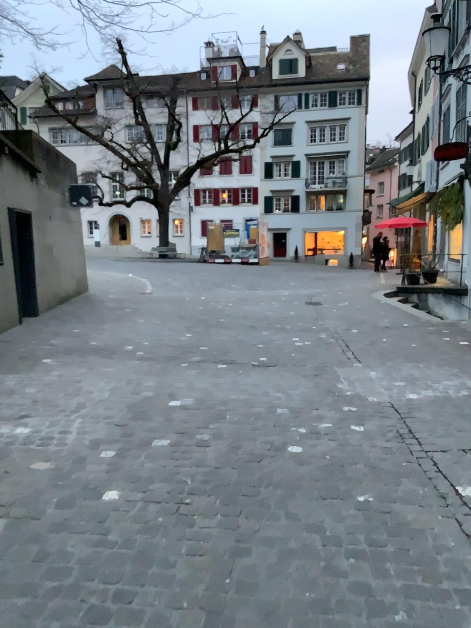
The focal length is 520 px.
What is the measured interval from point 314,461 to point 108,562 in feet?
4.80

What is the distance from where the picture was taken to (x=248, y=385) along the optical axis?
4.85 m

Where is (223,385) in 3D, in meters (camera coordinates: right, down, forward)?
(-0.10, 0.72, 4.84)

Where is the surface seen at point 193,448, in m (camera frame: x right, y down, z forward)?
(-0.26, 0.91, 3.35)

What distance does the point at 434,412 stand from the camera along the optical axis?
13.7ft

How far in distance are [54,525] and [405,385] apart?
3516 mm

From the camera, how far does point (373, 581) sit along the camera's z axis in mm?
2064

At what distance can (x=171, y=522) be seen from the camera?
2.46 metres

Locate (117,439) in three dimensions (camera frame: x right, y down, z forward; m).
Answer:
(-0.78, 0.88, 3.48)

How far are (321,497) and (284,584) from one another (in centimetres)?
75

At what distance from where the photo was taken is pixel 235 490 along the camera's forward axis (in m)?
2.80

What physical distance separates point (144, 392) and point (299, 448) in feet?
5.52

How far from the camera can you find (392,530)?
2436 mm

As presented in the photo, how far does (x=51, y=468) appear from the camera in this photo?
3.01 meters

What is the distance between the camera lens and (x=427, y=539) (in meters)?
2.37

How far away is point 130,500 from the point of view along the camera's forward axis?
8.73ft

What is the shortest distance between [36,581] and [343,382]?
349cm
